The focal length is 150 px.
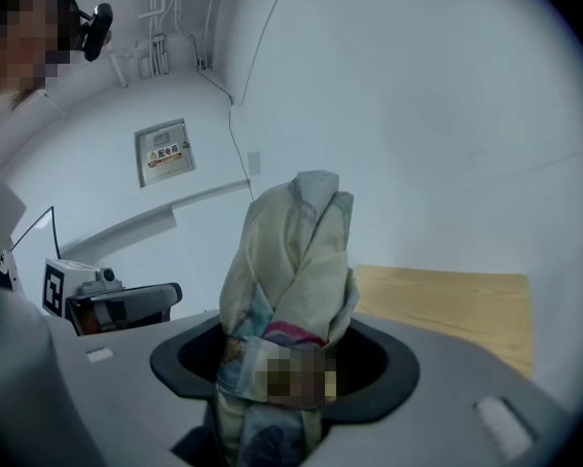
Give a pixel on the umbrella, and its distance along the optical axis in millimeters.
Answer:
(294, 257), 89 millimeters

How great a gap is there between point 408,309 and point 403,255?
218 millimetres

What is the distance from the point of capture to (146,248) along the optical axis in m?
0.947

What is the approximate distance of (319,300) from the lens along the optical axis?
78 mm

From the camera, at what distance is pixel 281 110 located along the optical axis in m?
0.719

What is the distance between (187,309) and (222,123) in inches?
64.28

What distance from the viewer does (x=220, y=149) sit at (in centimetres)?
112.3

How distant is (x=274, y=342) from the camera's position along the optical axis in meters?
0.072

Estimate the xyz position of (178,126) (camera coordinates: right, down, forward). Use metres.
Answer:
(-0.951, -0.927, 0.972)

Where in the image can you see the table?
(453, 304)

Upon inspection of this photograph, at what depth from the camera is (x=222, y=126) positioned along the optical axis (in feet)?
3.701

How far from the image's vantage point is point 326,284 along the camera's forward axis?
0.268 ft

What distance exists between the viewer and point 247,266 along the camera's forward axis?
8.8 cm

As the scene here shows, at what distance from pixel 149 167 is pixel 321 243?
146.6 centimetres

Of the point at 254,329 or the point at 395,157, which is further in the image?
the point at 395,157

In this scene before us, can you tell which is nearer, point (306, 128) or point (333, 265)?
point (333, 265)

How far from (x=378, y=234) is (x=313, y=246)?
1.775 ft

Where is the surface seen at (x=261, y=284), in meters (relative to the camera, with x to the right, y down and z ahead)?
(-0.017, 0.030, 0.087)

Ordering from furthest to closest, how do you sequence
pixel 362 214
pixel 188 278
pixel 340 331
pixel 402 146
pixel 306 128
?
1. pixel 188 278
2. pixel 306 128
3. pixel 362 214
4. pixel 402 146
5. pixel 340 331
